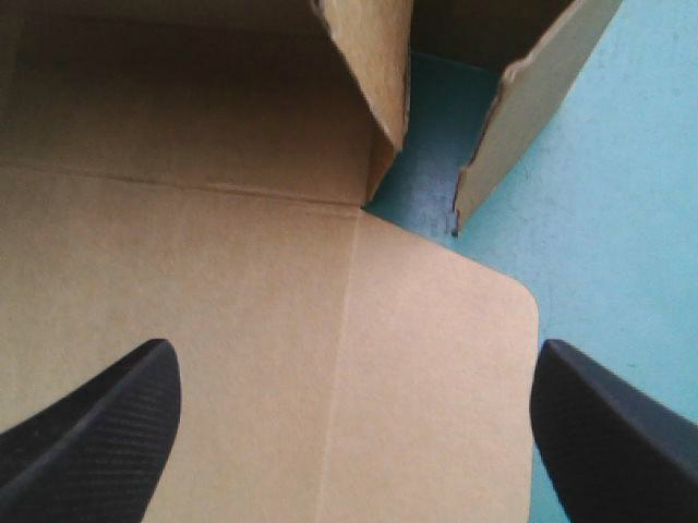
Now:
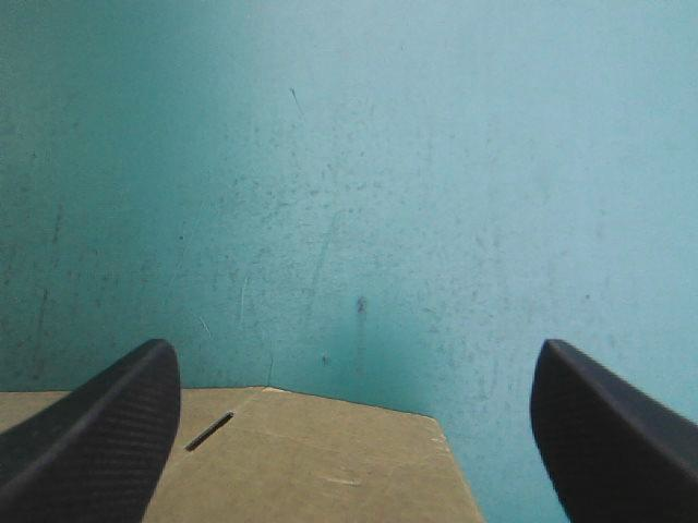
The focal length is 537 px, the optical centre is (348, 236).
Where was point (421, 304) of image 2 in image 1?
out of view
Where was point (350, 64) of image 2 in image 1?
out of view
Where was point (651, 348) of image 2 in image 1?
out of view
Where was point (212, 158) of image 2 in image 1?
out of view
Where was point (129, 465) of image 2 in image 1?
on the gripper
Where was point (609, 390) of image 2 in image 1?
on the gripper
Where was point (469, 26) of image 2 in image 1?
out of view
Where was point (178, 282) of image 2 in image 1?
out of view
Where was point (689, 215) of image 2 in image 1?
out of view
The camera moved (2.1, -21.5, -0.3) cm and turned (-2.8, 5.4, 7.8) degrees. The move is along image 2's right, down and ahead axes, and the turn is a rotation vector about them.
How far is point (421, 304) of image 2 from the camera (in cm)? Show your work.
Same point in image 1: out of view, so can't triangulate
Depth by eye ≈ 32.0 cm
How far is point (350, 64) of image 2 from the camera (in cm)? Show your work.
Same point in image 1: out of view, so can't triangulate
Depth by eye ≈ 34.9 cm
